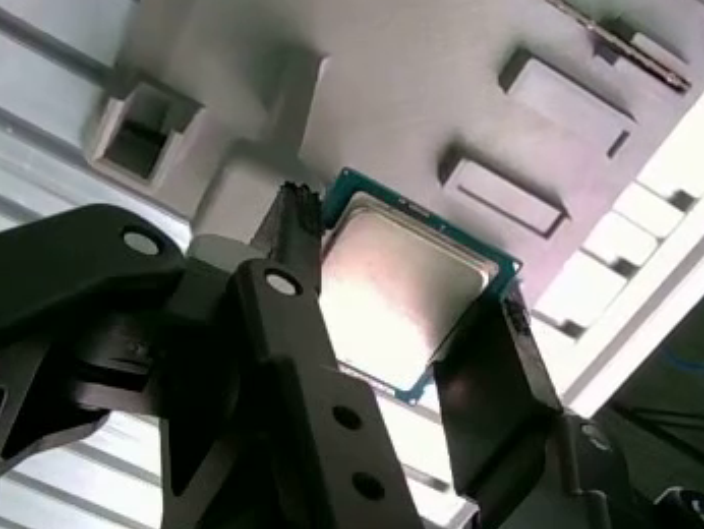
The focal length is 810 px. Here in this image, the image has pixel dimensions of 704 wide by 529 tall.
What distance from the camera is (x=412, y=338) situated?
152 millimetres

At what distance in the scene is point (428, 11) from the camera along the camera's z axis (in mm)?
329

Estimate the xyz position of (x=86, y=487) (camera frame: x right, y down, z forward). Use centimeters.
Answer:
(-15.3, 12.9, 45.1)

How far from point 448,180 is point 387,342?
0.204 metres

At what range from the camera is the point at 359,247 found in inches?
5.65

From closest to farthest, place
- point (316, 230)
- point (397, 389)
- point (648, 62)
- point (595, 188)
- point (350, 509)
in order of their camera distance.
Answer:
point (350, 509) → point (316, 230) → point (397, 389) → point (648, 62) → point (595, 188)

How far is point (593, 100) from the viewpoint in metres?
0.334

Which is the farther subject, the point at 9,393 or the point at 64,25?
the point at 64,25

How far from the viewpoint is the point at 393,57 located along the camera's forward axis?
0.337m

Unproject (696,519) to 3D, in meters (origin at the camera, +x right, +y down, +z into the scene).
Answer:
(0.049, 0.036, 0.111)

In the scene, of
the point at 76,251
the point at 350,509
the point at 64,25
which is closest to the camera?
the point at 350,509

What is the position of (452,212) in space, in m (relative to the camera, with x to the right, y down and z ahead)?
(0.045, -0.023, 0.368)

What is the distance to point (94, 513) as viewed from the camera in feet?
1.512

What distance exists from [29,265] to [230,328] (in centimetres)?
2.6

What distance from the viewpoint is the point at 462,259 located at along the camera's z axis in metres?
0.145

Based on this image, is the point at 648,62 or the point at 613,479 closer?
the point at 613,479

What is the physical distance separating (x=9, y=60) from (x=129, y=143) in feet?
0.223

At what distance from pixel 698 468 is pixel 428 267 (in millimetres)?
1528

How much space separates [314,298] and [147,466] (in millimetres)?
370

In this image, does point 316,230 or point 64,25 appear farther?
point 64,25

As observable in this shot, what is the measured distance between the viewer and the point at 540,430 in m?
0.125

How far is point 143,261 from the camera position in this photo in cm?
10.5

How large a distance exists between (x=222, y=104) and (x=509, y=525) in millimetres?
267
